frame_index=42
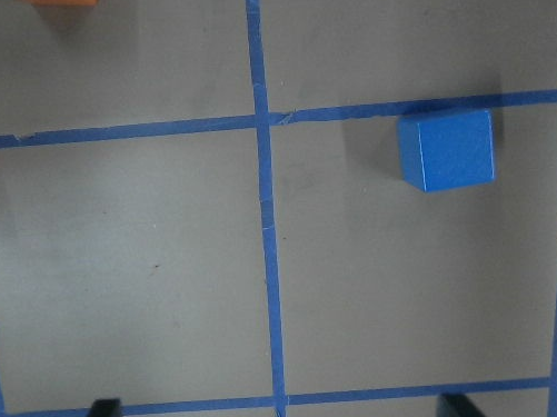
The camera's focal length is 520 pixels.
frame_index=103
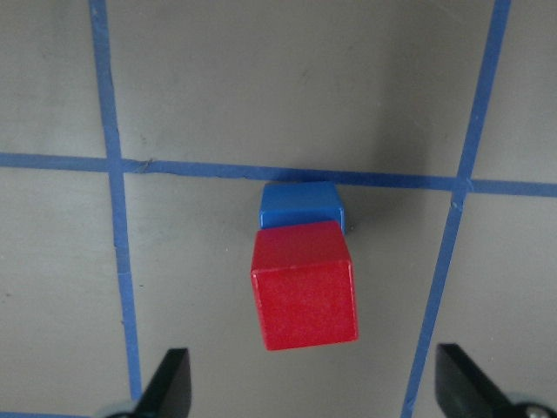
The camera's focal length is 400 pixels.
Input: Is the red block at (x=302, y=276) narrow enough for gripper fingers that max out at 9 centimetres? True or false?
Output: True
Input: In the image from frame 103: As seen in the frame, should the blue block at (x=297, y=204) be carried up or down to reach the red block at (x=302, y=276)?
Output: down
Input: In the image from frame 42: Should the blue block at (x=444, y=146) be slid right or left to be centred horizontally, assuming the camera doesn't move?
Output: left
